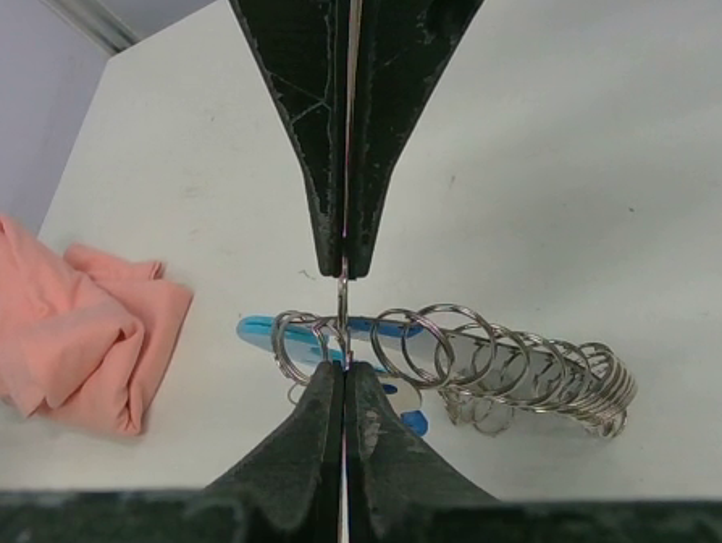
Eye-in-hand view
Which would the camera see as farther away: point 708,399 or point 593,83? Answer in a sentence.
It's point 593,83.
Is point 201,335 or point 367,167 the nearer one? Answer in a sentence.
It's point 367,167.
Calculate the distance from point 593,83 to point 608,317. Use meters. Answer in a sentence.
It's about 0.143 m.
